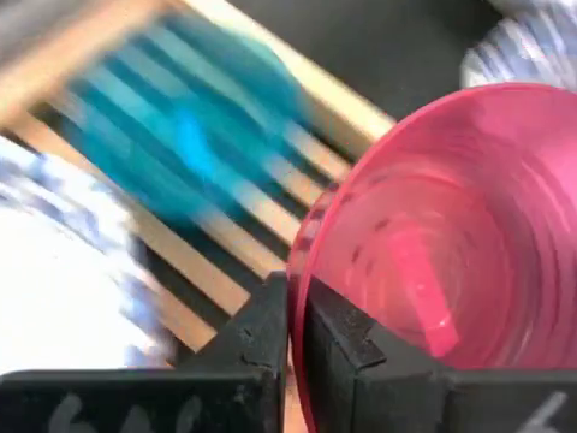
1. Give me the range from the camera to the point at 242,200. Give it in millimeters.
Roughly 237 millimeters from the viewpoint.
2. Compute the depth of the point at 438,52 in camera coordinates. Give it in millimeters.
Roughly 326 millimeters from the viewpoint.
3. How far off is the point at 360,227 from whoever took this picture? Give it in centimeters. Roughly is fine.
Its depth is about 13 centimeters.
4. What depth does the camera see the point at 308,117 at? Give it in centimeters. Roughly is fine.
Roughly 26 centimeters from the viewpoint.
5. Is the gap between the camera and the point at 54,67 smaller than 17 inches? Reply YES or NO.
YES
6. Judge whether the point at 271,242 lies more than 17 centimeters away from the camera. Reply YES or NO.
YES
